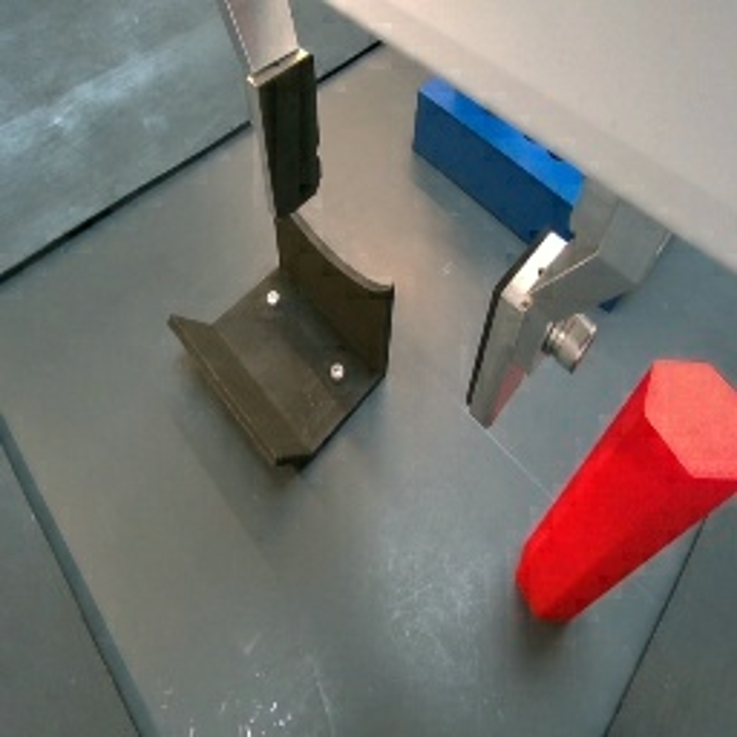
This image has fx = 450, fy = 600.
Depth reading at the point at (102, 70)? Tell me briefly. Somewhere near 41 cm.
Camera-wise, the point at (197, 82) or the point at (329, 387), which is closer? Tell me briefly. The point at (329, 387).
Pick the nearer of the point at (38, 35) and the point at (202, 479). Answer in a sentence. Pretty sure it's the point at (202, 479).
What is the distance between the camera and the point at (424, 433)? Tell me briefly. Approximately 32 cm.
